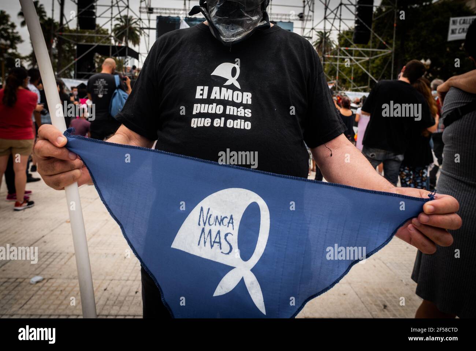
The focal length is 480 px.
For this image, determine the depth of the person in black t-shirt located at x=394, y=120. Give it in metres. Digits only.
4.100
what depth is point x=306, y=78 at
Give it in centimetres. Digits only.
213.9
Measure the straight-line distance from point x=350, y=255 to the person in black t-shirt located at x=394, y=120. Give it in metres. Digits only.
2.352
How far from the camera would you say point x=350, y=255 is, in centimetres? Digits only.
206.4
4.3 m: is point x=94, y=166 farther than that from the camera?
No
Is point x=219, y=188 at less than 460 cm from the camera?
Yes
